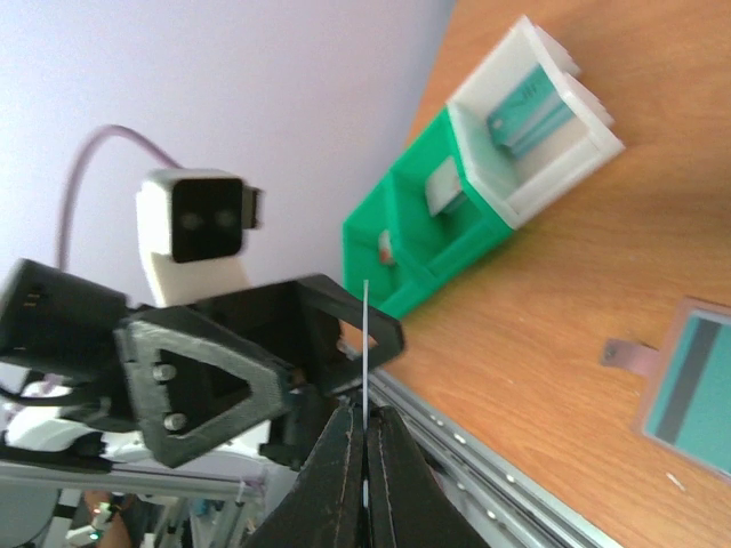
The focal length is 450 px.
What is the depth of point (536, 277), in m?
0.436
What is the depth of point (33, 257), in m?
0.621
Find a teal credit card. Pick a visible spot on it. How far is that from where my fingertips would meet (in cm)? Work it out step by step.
Where the fingertips would meet: at (365, 429), depth ≈ 9.5 cm
Teal credit card: at (689, 417), depth ≈ 28.6 cm
Ahead = object depth - fingertip depth = 28.6 - 9.5 = 19.1 cm
Right of the fingertips ≈ 21.0 cm
Down from the fingertips ≈ 6.1 cm
Straight-line distance = √(ahead² + right² + down²) = √(19.1² + 21.0² + 6.1²) = 29.0 cm
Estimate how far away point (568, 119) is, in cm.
46.0
